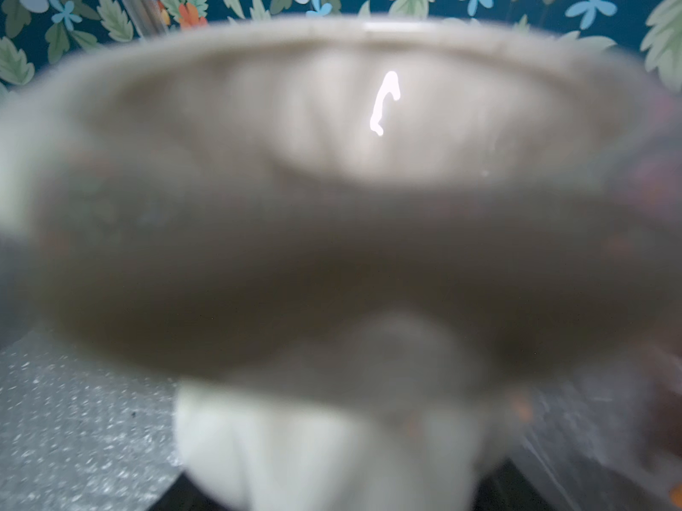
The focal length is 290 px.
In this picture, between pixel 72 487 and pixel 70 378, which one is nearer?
pixel 72 487

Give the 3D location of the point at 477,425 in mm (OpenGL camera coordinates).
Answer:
(75, -87, -159)

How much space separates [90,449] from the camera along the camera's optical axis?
211 mm

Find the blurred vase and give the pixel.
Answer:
(361, 243)

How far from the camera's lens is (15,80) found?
17.05 inches

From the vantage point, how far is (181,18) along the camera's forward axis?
1.633ft

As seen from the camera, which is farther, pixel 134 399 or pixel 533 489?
pixel 134 399

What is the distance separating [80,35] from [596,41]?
2.403ft

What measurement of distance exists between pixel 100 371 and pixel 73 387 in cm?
2.0

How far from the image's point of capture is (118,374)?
0.789 feet

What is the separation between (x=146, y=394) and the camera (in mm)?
230

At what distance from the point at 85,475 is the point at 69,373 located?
0.083 metres

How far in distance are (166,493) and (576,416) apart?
9.95 inches

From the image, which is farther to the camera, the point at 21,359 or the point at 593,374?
the point at 21,359

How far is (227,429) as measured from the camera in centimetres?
8.5

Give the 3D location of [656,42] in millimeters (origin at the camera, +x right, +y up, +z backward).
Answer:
(301, 190, -270)

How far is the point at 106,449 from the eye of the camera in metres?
0.210

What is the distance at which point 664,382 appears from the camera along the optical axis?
8.36 inches
